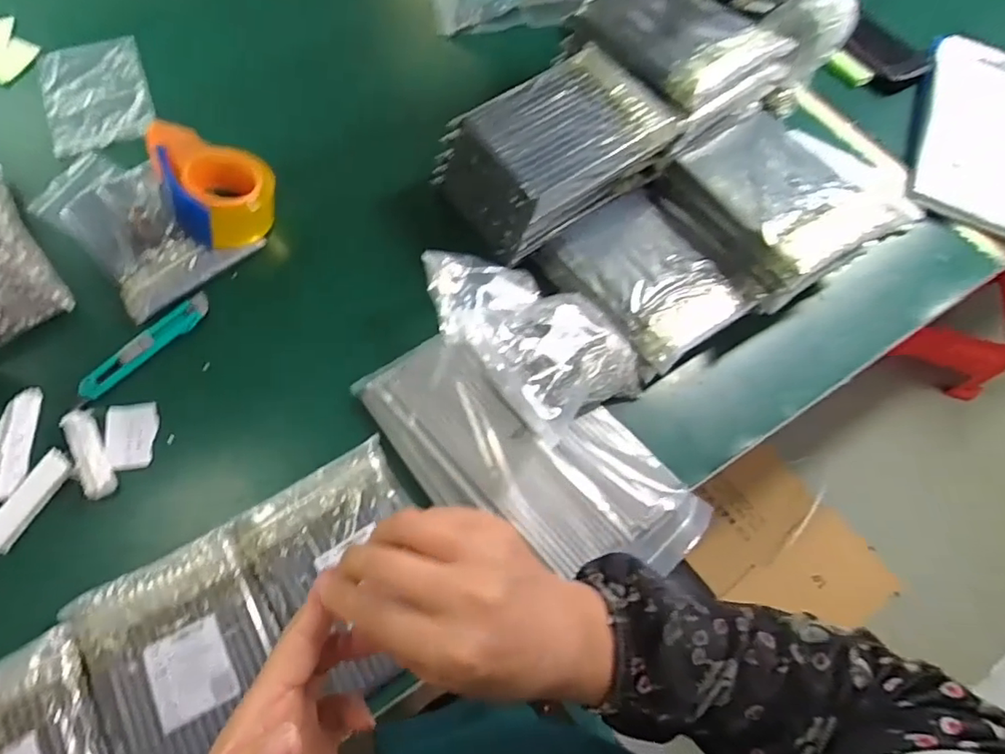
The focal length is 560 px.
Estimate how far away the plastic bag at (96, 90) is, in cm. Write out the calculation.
Edges: (44, 108), (148, 83)
Actual size parallel to the image plane ≈ 13.3 cm
Size in the image = √((148 − 44)² + (108 − 83)²) = 107 px
Distance from the camera = focal length × actual size ÷ size in the image = 560 × 13.3 ÷ 107 = 69.6 cm
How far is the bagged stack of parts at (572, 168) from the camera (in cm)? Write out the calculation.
Edges: (458, 211), (650, 90)
Actual size parallel to the image plane ≈ 24.4 cm
Size in the image = √((650 − 458)² + (211 − 90)²) = 227 px
Distance from the camera = focal length × actual size ÷ size in the image = 560 × 24.4 ÷ 227 = 60.2 cm
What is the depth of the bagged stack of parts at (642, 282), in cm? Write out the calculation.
Edges: (578, 219), (703, 342)
Actual size parallel to the image plane ≈ 18.3 cm
Size in the image = √((703 − 578)² + (342 − 219)²) = 175 px
Distance from the camera = focal length × actual size ÷ size in the image = 560 × 18.3 ÷ 175 = 58.6 cm
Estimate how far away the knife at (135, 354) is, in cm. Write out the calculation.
Edges: (78, 396), (207, 300)
Actual size parallel to the image plane ≈ 16.3 cm
Size in the image = √((207 − 78)² + (396 − 300)²) = 161 px
Distance from the camera = focal length × actual size ÷ size in the image = 560 × 16.3 ÷ 161 = 56.7 cm
